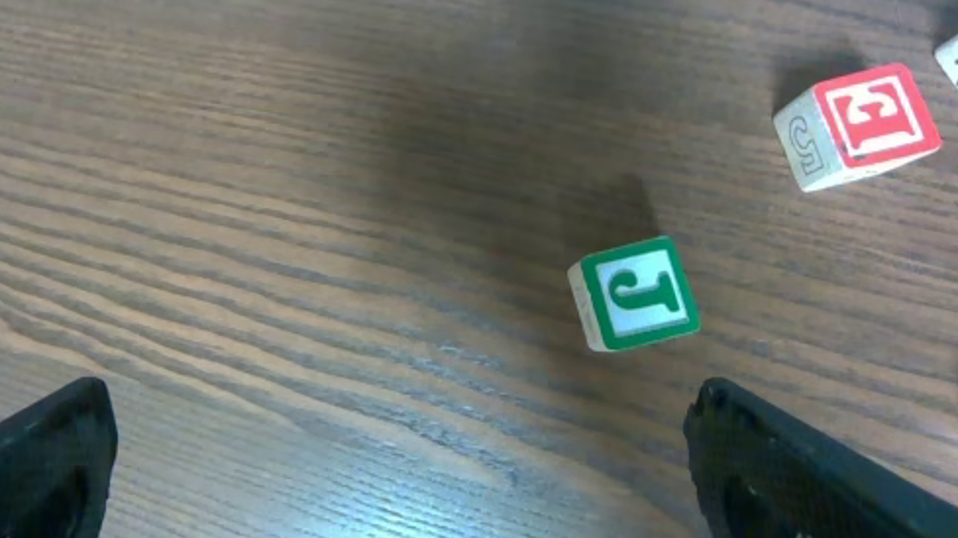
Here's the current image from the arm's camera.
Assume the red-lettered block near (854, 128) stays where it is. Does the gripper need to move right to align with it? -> Yes
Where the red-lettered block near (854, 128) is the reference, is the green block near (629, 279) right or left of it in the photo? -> left
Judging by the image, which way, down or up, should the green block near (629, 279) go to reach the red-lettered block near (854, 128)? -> up
